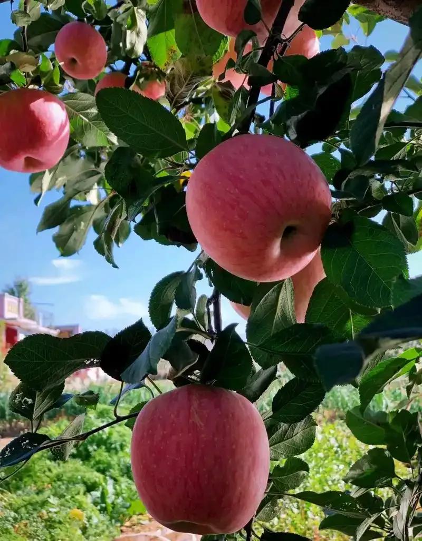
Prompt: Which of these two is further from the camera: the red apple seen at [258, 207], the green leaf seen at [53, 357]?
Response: The green leaf is further away.

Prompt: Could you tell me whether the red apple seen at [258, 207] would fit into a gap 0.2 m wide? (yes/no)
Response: yes

